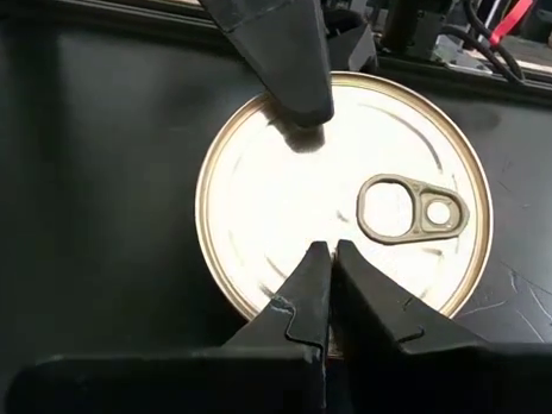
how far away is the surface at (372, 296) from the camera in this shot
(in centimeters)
about 7.4 centimeters

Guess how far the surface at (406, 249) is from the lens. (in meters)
about 0.112 meters

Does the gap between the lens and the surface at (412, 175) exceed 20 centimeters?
no

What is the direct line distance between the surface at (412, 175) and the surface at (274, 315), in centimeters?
about 7.5 centimeters

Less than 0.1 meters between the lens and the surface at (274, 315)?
yes

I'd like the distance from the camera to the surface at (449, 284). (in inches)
about 4.2 inches

